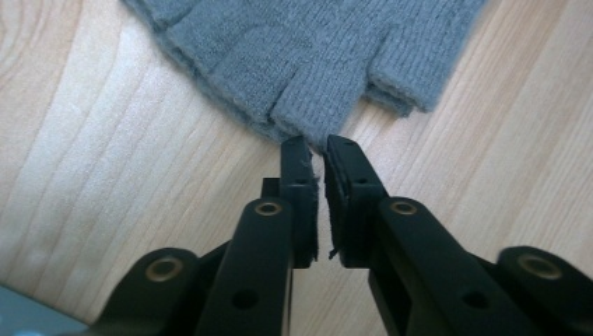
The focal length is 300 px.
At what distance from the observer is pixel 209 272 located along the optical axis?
6.3 centimetres

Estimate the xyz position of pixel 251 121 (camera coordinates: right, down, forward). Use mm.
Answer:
(-18, -18, 119)

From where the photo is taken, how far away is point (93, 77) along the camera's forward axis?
0.378 feet

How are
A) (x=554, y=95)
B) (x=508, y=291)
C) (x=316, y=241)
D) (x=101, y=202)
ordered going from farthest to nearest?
(x=554, y=95)
(x=101, y=202)
(x=316, y=241)
(x=508, y=291)

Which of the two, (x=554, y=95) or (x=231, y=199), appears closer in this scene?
(x=231, y=199)

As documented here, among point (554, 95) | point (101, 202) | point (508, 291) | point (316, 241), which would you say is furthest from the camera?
point (554, 95)

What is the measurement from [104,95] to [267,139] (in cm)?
6.5

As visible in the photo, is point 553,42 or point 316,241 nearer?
point 316,241

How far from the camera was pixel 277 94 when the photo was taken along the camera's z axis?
10.8cm

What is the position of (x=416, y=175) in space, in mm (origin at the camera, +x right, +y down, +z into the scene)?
(51, 3, 128)

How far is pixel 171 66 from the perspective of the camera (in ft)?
0.39

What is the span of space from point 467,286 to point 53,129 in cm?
13.9

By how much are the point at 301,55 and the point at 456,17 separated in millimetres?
65

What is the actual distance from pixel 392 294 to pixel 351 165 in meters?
0.04

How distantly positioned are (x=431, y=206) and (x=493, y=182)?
31mm

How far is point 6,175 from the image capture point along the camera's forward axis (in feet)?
0.36

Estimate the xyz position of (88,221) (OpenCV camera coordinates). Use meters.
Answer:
(-0.078, 0.020, 0.113)

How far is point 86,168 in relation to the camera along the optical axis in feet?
0.37

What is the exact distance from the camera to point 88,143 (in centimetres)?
11.4

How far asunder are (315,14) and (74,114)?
100 mm

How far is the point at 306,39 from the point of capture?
11.9cm

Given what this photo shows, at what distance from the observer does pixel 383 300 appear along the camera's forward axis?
72 millimetres

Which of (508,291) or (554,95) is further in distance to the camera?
(554,95)
